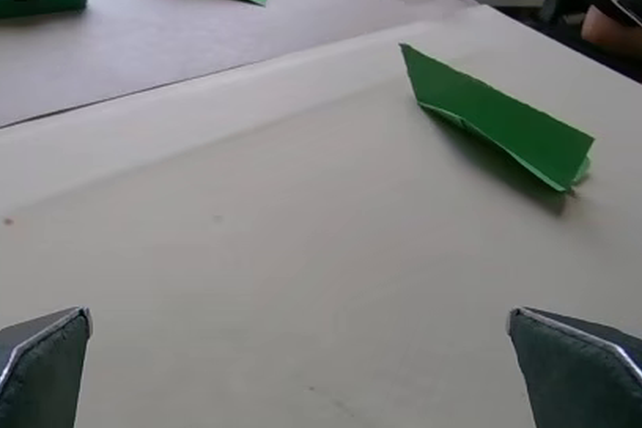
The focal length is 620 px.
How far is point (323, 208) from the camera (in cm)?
31.2
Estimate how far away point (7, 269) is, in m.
0.24
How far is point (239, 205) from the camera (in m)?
0.30
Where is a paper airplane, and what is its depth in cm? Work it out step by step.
Pixel: (501, 120)
Edge pixels: (478, 138), (501, 92)
Size in the image = √((501 − 478)² + (138 − 92)²) = 51 px
Physical size ≈ 3.0 cm
Distance from the camera = focal length × physical size ÷ size in the image = 620 × 3.0 ÷ 51 = 36.5 cm
